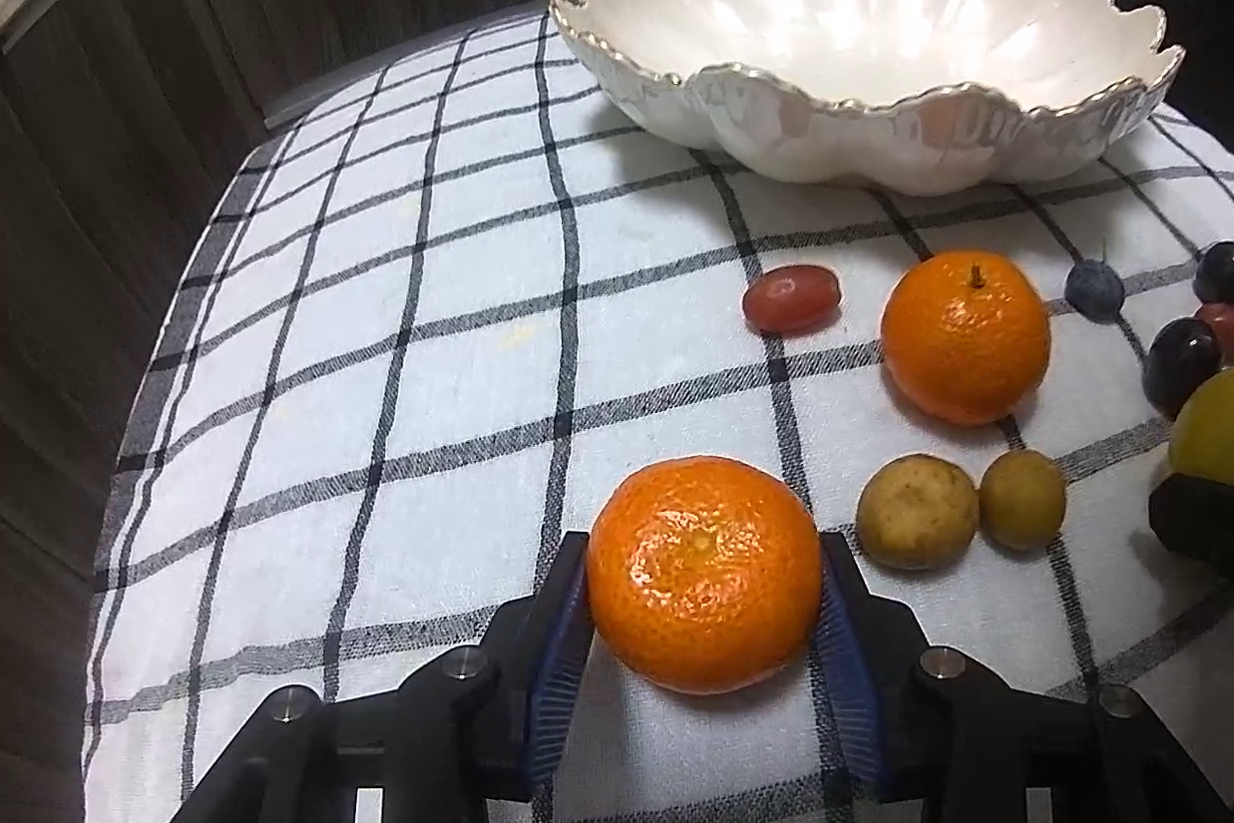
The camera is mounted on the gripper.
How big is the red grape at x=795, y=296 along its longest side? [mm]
29 millimetres.
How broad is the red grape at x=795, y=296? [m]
0.019 metres.
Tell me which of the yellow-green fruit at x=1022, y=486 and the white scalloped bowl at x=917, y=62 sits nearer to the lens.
The yellow-green fruit.
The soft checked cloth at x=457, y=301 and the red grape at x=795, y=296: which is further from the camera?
The soft checked cloth.
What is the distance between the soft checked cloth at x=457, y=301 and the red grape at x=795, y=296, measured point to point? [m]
0.117 metres.
